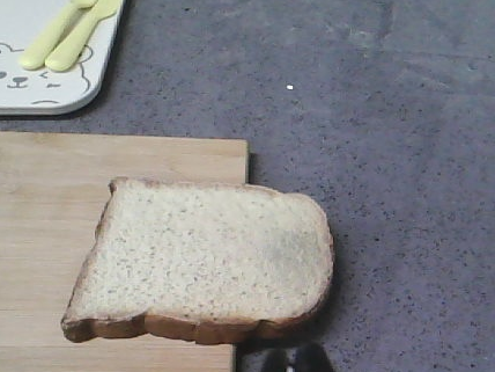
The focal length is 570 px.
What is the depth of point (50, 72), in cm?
47.8
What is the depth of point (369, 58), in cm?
52.3
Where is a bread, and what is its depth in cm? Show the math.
Pixel: (206, 264)
Endpoints: (86, 259), (332, 263)
Span in pixels = √((332 - 86)² + (263 - 259)²) = 246 px
True span ≈ 13.5 cm
Depth = focal length × true span / span in pixels = 570 × 13.5 / 246 = 31.3 cm
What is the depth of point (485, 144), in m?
0.447
